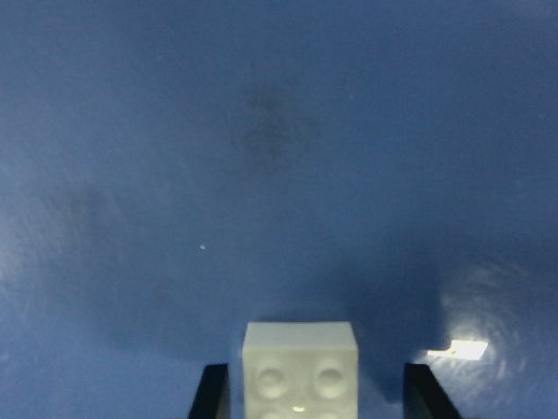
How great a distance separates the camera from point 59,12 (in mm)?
147

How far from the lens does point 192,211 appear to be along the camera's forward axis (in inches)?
6.11

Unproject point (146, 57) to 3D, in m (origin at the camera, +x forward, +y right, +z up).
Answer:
(0.148, -0.039, 0.045)

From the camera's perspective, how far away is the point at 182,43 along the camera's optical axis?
147mm

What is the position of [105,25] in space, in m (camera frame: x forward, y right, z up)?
(0.147, -0.051, 0.054)

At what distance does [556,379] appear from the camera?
0.522 feet

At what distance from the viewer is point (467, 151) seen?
0.149 metres

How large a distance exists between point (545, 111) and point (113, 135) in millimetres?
129

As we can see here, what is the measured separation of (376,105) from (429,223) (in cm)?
4.0

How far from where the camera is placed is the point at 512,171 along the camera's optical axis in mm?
149

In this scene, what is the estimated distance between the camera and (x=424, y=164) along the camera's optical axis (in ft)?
0.492

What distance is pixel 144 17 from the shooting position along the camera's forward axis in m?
0.147

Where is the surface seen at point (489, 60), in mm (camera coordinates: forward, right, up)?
(145, 61, 43)

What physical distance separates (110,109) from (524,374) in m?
0.154

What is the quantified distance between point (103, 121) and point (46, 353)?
7.9 cm

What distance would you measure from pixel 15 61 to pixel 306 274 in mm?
109

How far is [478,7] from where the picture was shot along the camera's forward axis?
0.143 m

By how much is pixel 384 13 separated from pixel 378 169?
4.5cm
